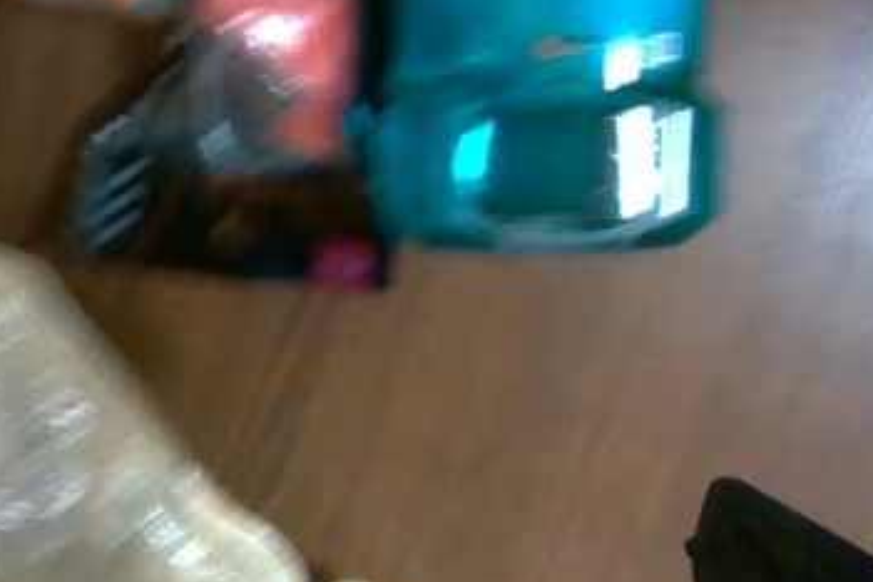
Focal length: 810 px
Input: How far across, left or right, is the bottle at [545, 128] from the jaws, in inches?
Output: right by 1.8
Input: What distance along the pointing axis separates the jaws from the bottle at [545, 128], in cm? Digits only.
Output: 9.7
